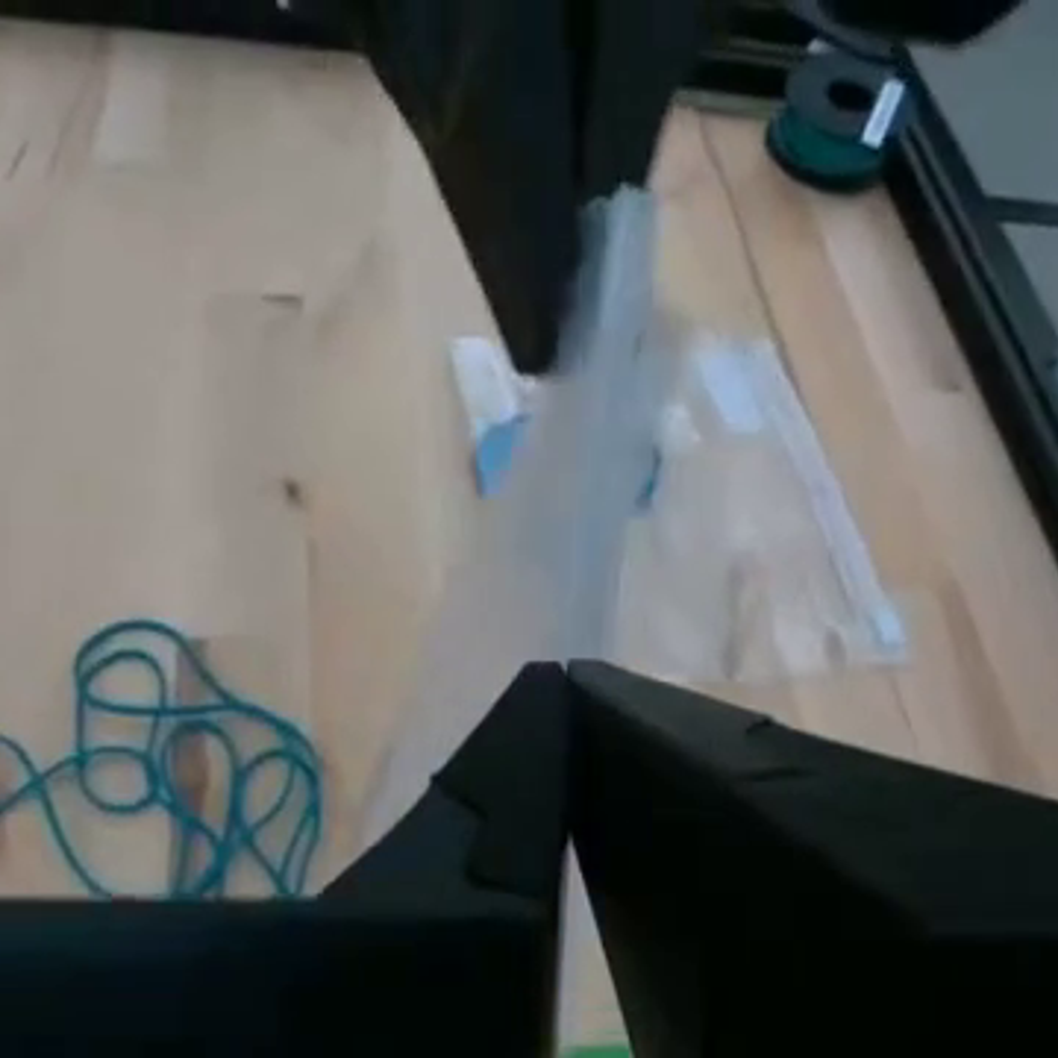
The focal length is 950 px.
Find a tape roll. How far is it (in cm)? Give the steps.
Pixel: (833, 127)
Edges: (811, 186), (858, 59)
Apparent size = √((858 - 811)² + (186 - 59)²) = 135 px
True size ≈ 7.2 cm
Depth = focal length × true size / apparent size = 950 × 7.2 / 135 = 50.7 cm
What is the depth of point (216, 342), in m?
0.378
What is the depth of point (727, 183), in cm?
48.9
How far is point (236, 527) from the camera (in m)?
0.339
